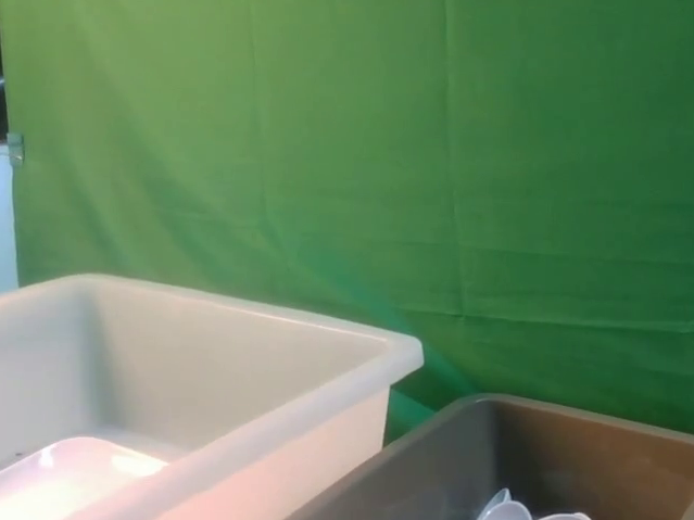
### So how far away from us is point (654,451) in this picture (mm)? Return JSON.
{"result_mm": 693}

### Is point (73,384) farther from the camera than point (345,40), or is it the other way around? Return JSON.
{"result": "point (73,384)"}

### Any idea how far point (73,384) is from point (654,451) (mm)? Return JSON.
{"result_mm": 538}

